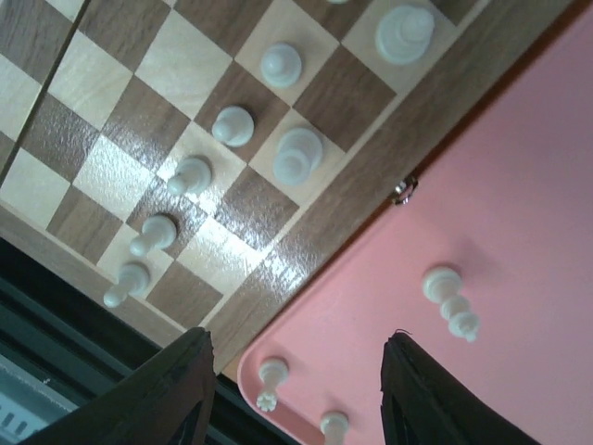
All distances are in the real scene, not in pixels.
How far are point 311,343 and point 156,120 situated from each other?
0.477 ft

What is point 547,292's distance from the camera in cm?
18.7

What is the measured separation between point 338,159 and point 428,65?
0.050 m

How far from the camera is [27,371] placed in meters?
0.249

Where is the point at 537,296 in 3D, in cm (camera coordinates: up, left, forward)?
(-3.9, -12.6, 18.8)

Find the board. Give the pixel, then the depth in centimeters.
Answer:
(371, 162), 15.3 centimeters

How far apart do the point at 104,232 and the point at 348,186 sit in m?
0.120

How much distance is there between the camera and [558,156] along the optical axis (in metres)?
0.164

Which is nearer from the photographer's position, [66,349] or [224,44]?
[224,44]

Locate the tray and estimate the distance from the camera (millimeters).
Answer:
[523, 176], 169 millimeters

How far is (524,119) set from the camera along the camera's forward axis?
161mm

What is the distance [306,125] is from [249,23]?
4.4cm

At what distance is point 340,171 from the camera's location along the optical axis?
0.156 meters

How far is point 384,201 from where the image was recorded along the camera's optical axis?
169mm

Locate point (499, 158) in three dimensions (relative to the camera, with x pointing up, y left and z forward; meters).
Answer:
(0.030, -0.094, 0.167)

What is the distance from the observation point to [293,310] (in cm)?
20.5

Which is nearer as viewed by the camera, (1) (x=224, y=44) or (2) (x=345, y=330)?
(1) (x=224, y=44)

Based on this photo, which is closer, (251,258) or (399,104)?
(399,104)

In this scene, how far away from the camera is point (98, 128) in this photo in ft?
0.523
